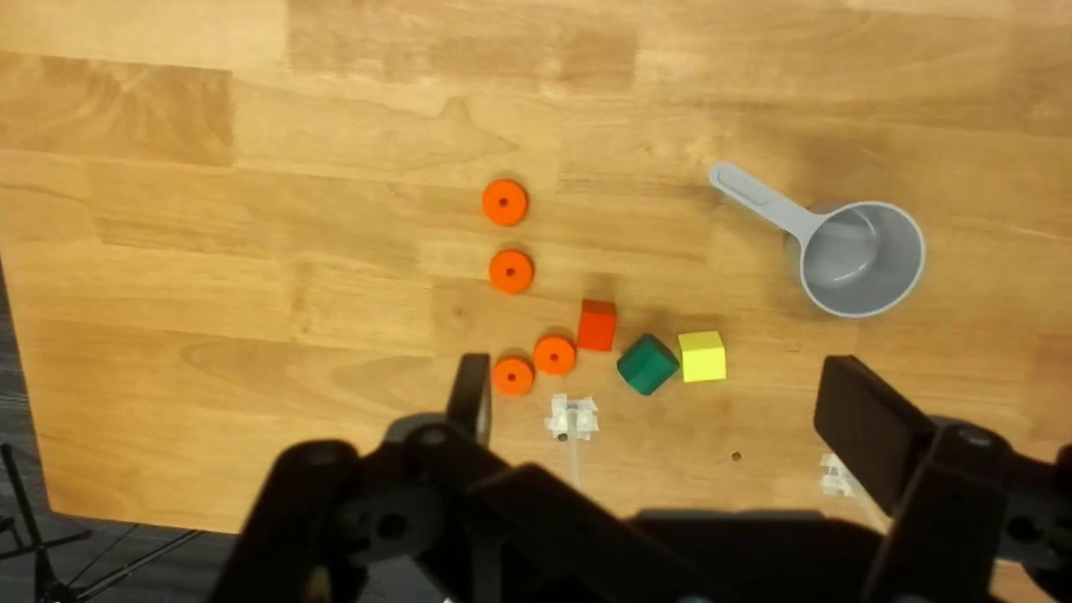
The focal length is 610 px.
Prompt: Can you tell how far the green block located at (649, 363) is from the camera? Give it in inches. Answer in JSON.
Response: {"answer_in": 19.6}

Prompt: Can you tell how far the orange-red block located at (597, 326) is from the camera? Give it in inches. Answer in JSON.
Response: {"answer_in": 19.6}

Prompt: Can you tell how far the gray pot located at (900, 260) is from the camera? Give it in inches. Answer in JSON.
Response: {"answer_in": 18.2}

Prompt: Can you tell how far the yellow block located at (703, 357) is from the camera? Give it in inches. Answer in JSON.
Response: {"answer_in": 19.8}

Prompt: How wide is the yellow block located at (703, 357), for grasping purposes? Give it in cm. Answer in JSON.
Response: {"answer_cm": 3.7}

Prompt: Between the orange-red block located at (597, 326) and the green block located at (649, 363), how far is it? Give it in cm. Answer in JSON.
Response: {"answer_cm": 5.2}

